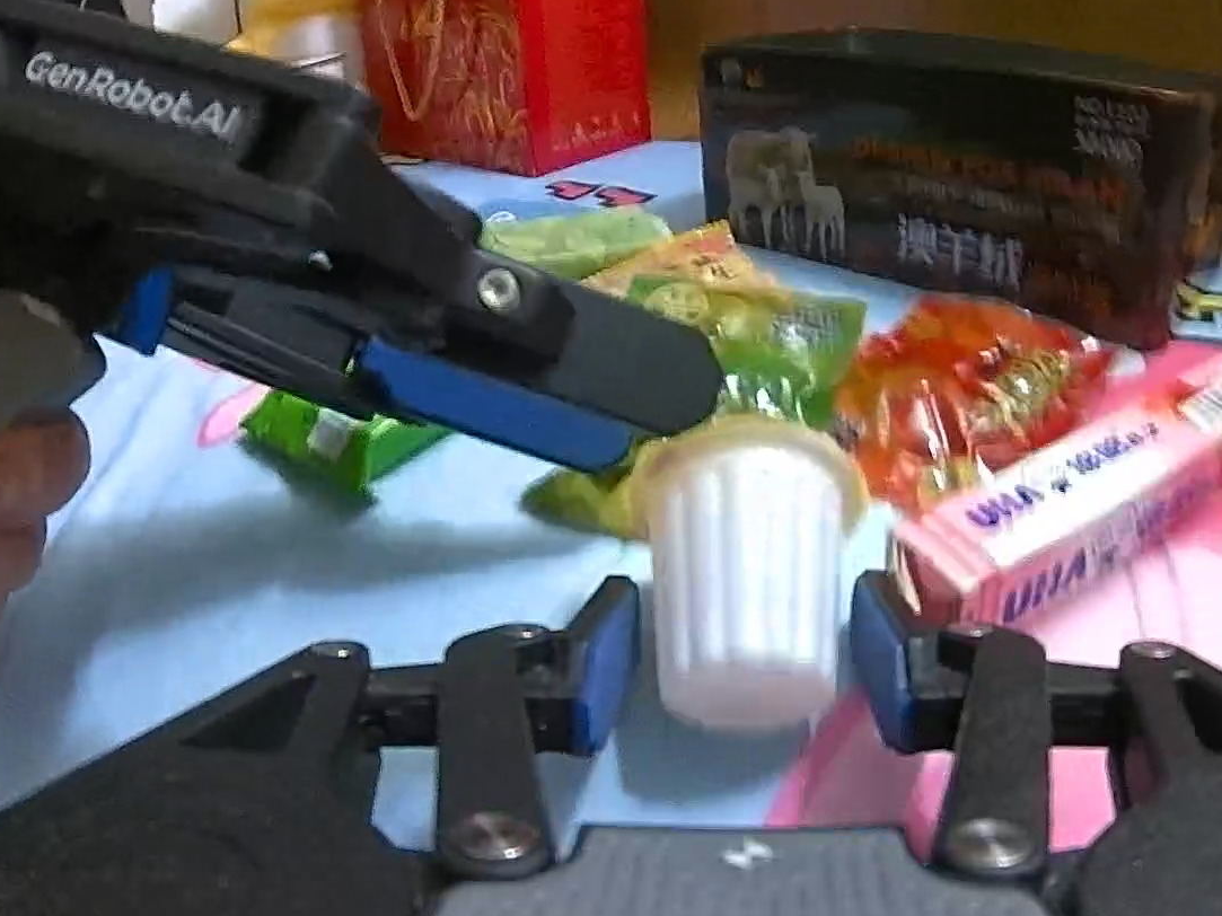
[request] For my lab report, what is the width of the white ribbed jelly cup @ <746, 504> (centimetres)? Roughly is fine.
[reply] 3 centimetres.
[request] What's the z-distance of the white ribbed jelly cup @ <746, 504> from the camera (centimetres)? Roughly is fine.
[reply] 13 centimetres.
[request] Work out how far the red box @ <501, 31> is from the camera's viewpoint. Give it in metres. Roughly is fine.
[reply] 0.44 metres.
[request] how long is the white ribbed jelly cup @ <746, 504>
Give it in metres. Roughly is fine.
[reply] 0.05 metres.
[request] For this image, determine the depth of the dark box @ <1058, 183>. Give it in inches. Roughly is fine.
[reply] 10 inches.
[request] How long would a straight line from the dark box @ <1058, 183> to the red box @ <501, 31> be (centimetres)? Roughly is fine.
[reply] 33 centimetres.
